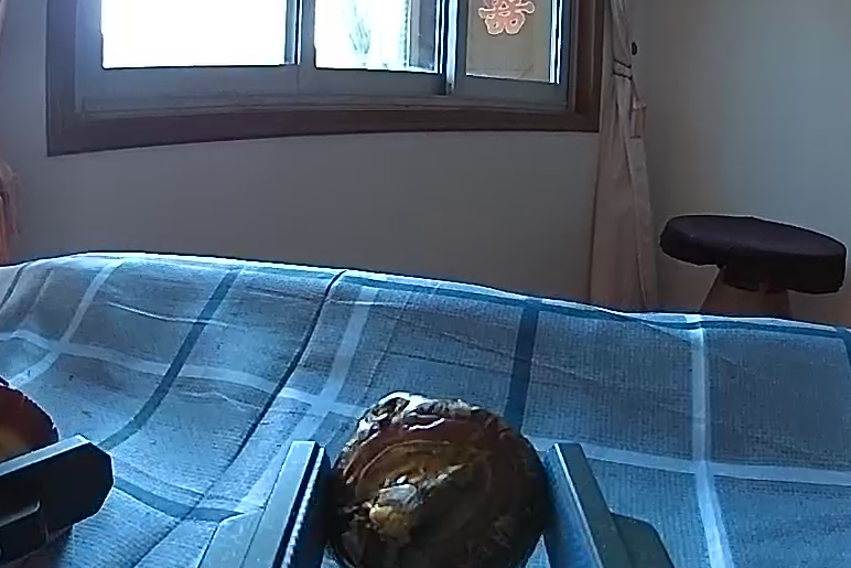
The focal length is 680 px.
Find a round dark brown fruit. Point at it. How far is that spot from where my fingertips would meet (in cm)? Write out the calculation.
Where the fingertips would meet: pixel (435, 471), depth ≈ 12.9 cm
Round dark brown fruit: pixel (437, 489), depth ≈ 10.1 cm
Ahead = object depth - fingertip depth = 10.1 - 12.9 = -2.8 cm
Right of the fingertips ≈ 0.0 cm
Down from the fingertips ≈ -0.5 cm
Straight-line distance = sqrt(ahead^2 + right^2 + down^2) = sqrt((-2.8)^2 + 0.0^2 + (-0.5)^2) = 2.8 cm
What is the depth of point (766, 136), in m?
2.177
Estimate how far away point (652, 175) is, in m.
2.505
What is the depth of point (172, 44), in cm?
129.3
